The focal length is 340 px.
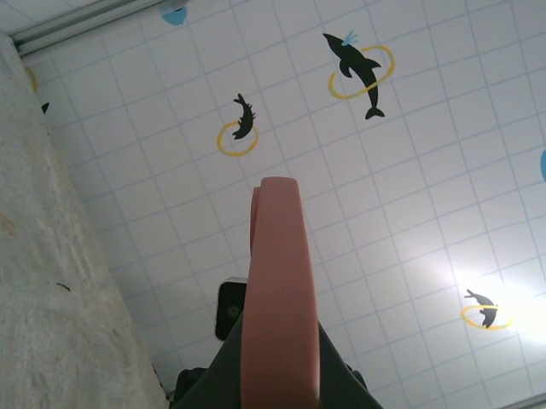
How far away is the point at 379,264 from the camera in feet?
2.238

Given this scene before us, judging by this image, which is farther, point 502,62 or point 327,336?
point 502,62

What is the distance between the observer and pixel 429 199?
2.194 feet

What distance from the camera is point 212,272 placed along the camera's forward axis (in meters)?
0.673

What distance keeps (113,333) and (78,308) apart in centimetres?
8.5

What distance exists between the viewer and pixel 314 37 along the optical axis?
626mm

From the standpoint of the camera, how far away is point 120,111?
2.076 feet

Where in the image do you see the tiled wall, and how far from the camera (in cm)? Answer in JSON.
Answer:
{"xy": [409, 170], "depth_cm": 66.1}

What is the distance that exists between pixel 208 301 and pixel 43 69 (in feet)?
1.783

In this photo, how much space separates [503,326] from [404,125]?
480mm

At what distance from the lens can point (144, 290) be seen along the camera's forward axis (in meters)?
0.674

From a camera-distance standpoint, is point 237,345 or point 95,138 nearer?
point 237,345

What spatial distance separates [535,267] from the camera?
69.1 centimetres

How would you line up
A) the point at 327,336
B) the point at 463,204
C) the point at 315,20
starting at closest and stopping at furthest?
the point at 327,336 → the point at 315,20 → the point at 463,204

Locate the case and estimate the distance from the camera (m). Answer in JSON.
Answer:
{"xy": [280, 298], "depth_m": 0.075}

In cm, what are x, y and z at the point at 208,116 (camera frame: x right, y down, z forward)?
(-12.1, -17.2, 63.8)

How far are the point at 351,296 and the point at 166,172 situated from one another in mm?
447

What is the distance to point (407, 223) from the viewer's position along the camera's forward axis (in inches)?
26.51

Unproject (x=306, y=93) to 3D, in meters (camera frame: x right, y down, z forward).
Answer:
(0.066, -0.216, 0.638)
